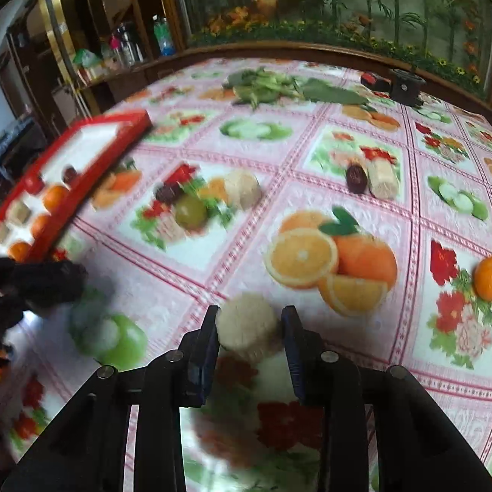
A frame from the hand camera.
The orange at (299, 257) or the green fruit at (190, 209), which is larger in reality? The orange
quick one: does the green fruit at (190, 209) move right or left to get to the red-rimmed white tray at (94, 144)? Left
Determine whether the red tray at (129, 137) is down or up from the orange at (299, 257) in the image. Up
Hey, the place where the red-rimmed white tray at (94, 144) is: how would the orange at (299, 257) have to move to get there, in the camera's left/right, up/down and forward/back? Left: 28.4 cm, up: 17.8 cm and forward: 13.7 cm
To be at the red tray at (129, 137), must the green fruit at (190, 209) go farther from the camera or closer to it? Farther
Taking the orange at (299, 257) as the fixed target, in which direction, right or left, must the red tray at (129, 137) travel within the frame? Right
